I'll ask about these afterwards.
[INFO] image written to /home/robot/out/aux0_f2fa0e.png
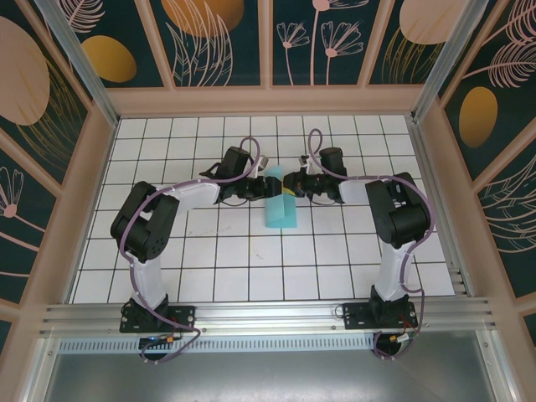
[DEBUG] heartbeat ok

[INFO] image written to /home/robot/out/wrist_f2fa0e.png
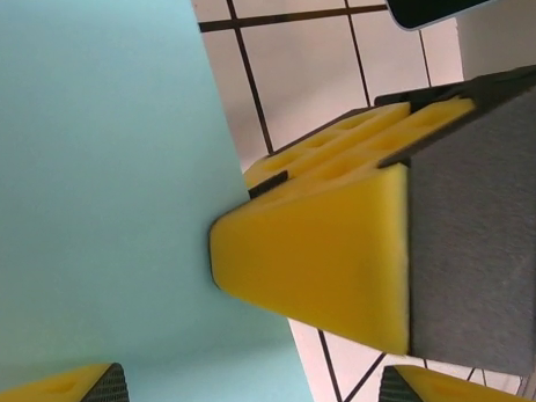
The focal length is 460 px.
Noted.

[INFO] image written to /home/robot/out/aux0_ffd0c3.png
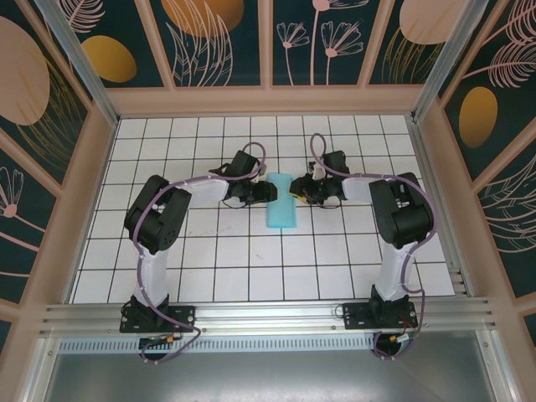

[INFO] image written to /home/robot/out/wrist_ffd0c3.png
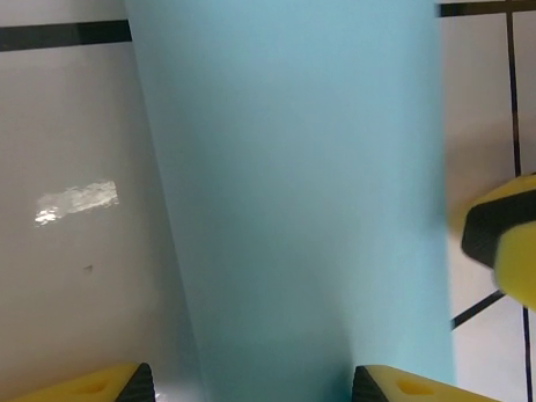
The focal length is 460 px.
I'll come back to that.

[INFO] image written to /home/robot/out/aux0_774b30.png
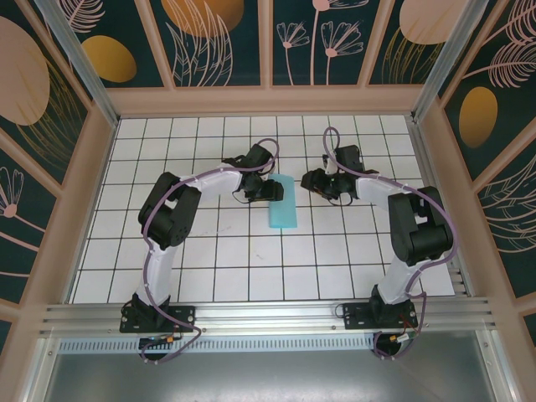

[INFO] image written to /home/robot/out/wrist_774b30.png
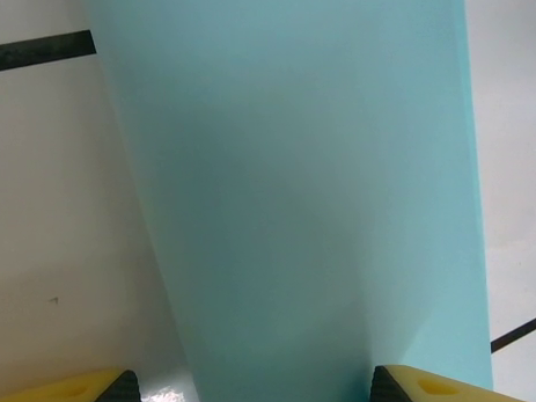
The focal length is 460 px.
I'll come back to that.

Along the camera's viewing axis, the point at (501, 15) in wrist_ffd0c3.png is 160mm out.
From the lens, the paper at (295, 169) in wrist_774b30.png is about 96mm away.
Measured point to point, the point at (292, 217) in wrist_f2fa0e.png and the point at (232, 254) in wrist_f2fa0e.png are 16mm apart.
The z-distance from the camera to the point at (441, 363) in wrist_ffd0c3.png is 152mm.
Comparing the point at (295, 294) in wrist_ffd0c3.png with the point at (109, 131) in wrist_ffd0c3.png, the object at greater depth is the point at (295, 294) in wrist_ffd0c3.png.
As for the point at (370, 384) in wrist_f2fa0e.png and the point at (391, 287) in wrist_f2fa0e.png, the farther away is the point at (370, 384) in wrist_f2fa0e.png.
